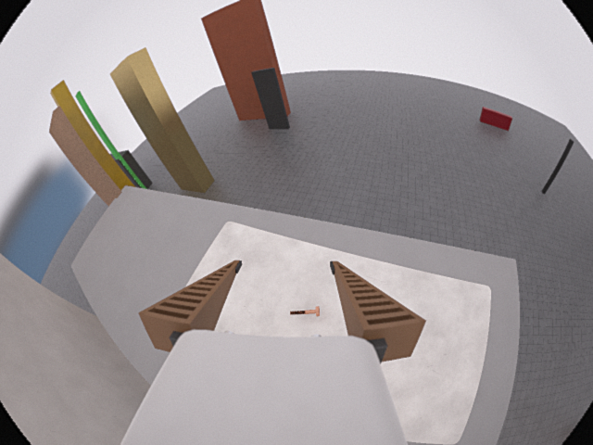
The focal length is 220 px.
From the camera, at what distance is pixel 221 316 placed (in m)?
0.403

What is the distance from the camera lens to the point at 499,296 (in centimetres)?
28.9

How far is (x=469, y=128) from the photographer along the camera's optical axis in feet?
5.646

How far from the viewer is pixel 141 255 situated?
22.04 inches

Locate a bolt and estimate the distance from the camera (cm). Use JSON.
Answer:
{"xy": [307, 311], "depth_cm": 36.8}

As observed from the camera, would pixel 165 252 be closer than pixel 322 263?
No

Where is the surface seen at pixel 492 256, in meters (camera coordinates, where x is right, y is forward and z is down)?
(0.449, 0.343, 0.077)

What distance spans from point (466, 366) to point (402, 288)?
211mm

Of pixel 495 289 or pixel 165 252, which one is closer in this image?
pixel 495 289

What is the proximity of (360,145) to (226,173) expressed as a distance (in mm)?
1259

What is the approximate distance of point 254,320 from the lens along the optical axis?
38.8cm

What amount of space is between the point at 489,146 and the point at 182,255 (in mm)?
2675

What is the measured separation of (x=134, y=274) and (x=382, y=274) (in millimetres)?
679

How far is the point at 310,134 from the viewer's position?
2.031 metres

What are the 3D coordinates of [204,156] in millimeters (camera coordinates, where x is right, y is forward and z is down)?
(-1064, 2248, -765)

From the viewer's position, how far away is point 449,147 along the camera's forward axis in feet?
5.145

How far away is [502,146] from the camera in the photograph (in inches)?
57.82

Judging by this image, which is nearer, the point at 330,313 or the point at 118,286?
the point at 330,313
